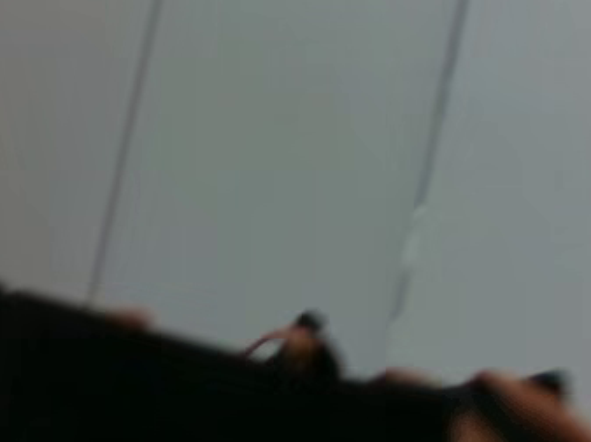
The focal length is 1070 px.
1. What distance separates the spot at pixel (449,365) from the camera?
Measured from the camera, the spot at pixel (449,365) is 36.8 inches away.
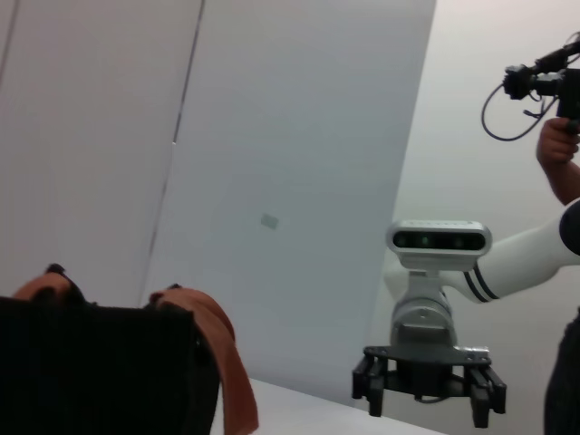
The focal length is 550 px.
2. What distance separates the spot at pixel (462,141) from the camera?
Measured from the camera, the spot at pixel (462,141) is 77.6 inches away.
